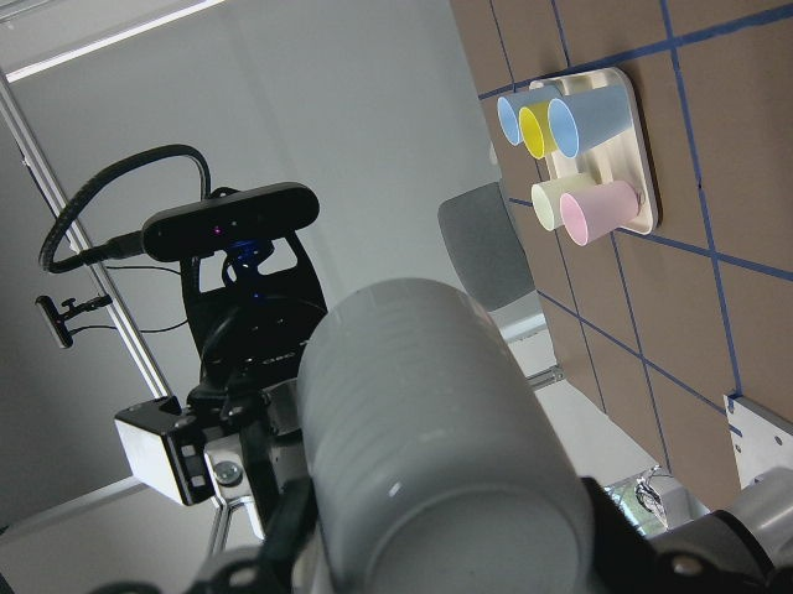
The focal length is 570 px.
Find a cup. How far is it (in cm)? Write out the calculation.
Location: (599, 209)
Edge pixels: (563, 222), (637, 198)
Size in the image = √((637 - 563)² + (222 - 198)²) = 78 px
Physical size ≈ 10.1 cm
Depth = focal length · physical size / size in the image = 570 · 10.1 / 78 = 73.8 cm
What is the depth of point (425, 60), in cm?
211.2
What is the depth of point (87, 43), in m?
1.996
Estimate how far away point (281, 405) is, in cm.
22.6
